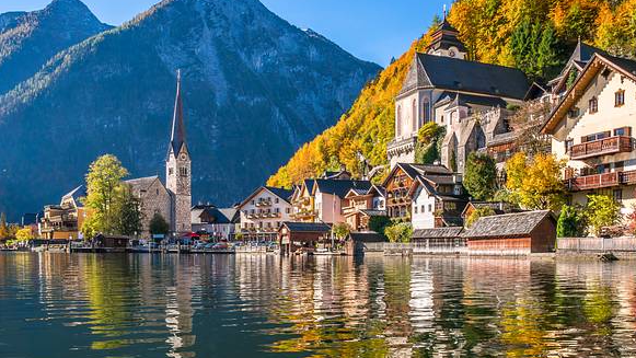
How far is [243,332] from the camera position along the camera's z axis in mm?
15408

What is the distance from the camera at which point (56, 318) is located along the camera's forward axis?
60.7ft

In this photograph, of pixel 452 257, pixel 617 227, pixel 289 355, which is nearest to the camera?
pixel 289 355

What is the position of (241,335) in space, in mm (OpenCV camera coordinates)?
(-1738, 3547, 14899)

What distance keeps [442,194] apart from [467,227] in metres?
12.2

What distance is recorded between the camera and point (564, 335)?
47.2ft

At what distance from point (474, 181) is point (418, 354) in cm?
6716

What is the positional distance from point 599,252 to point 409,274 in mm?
17199

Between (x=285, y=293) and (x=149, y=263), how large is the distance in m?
38.6

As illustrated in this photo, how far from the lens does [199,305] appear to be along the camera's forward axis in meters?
21.3

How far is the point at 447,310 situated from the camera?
62.9 ft

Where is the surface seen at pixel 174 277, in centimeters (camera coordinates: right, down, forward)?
(-817, 561, 3739)

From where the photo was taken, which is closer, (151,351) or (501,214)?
(151,351)

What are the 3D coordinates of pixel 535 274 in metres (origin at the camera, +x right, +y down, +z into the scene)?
(11.57, 5.06, 35.07)

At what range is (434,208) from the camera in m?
78.3

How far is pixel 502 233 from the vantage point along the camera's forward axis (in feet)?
187

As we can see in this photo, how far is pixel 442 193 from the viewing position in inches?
3113

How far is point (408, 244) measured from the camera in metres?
72.6

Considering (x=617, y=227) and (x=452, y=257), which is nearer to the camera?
(x=617, y=227)

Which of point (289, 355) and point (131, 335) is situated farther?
point (131, 335)

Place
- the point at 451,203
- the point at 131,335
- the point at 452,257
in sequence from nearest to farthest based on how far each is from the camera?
the point at 131,335 → the point at 452,257 → the point at 451,203

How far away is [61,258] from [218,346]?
69348 mm

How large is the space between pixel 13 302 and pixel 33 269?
1088 inches
